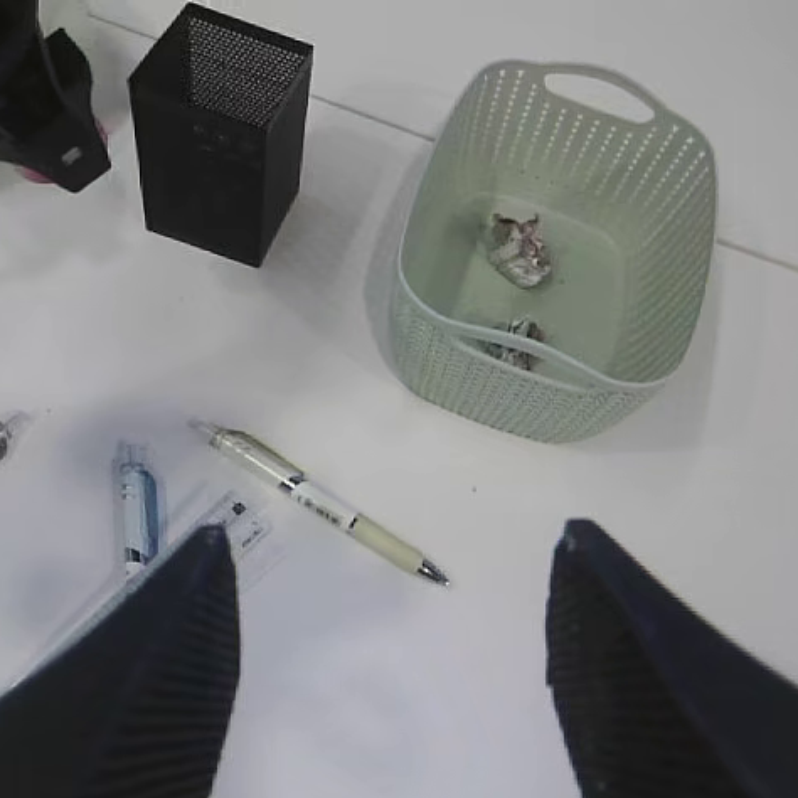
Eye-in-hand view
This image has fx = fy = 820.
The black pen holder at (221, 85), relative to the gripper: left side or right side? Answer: left
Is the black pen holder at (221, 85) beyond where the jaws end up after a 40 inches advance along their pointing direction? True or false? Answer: false
